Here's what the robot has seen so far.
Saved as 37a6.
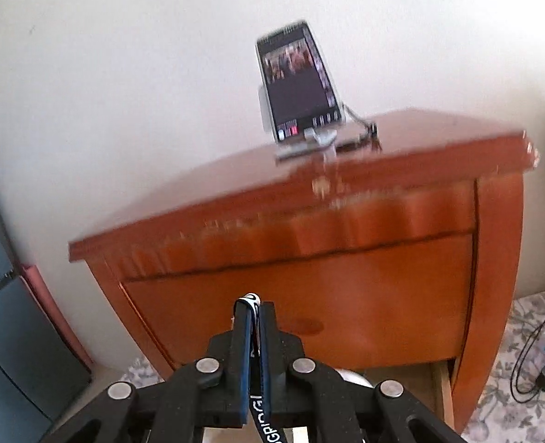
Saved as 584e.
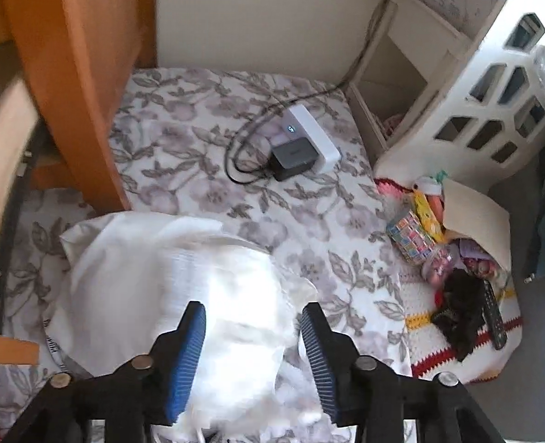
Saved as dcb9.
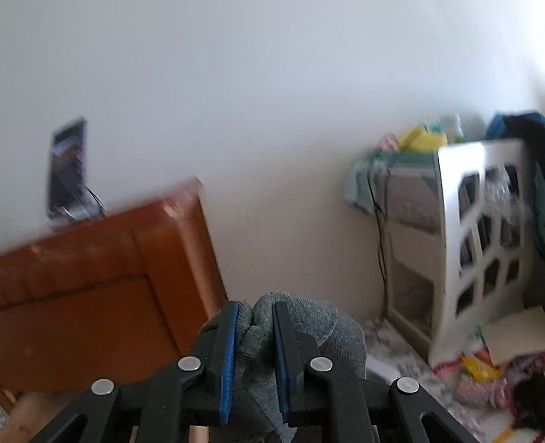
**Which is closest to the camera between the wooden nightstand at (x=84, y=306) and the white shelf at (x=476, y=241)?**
The wooden nightstand

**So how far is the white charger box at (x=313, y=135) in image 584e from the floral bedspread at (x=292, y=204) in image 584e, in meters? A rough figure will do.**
About 0.11m

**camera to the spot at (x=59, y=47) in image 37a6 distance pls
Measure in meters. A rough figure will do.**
About 0.60m

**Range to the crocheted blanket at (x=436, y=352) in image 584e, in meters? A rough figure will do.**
About 0.37m

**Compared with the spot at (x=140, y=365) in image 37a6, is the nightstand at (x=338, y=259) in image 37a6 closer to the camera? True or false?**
True

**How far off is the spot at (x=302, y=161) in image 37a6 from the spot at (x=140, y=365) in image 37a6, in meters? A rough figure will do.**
About 0.86m

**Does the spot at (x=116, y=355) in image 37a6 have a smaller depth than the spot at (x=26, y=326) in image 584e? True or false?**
False

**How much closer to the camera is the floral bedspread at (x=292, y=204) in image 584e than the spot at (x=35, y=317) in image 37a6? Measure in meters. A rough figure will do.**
0.67m

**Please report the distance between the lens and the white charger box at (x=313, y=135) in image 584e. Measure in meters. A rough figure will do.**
About 0.42m

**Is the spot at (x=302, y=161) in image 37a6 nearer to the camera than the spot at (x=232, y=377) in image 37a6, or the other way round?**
The spot at (x=232, y=377) in image 37a6

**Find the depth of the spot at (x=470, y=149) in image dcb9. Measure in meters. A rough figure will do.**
About 0.45m

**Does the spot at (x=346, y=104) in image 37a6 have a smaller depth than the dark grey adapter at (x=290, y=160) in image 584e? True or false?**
False

